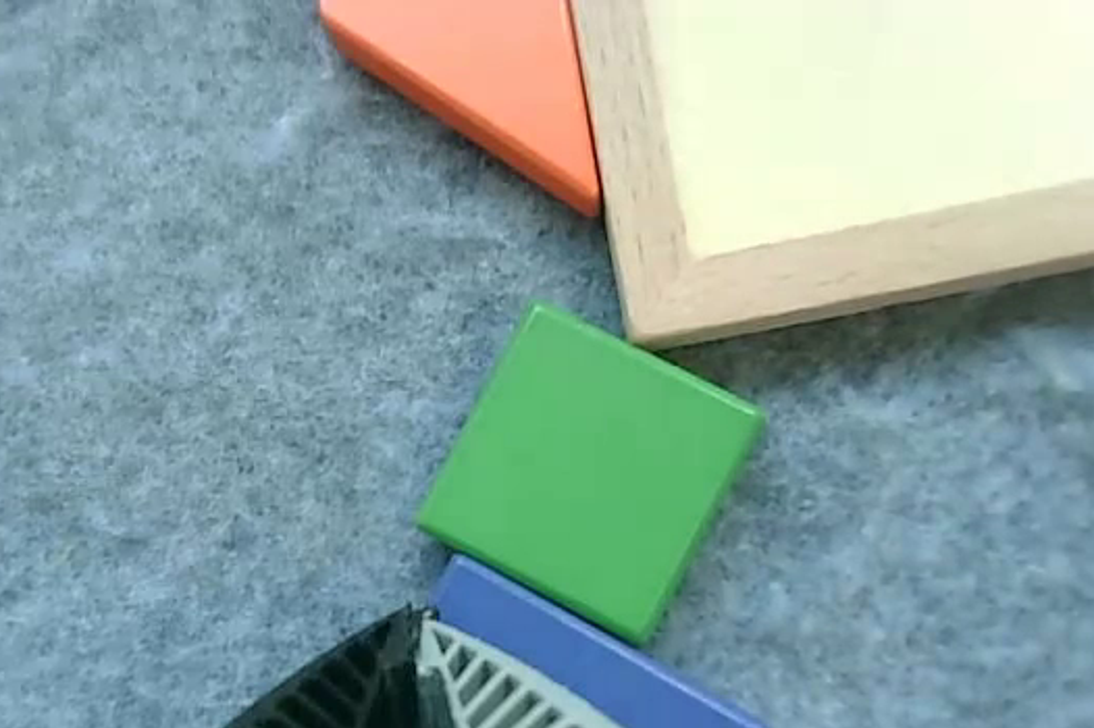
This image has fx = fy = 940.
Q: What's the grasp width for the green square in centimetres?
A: 3.5
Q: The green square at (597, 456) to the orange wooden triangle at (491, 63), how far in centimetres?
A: 5.7
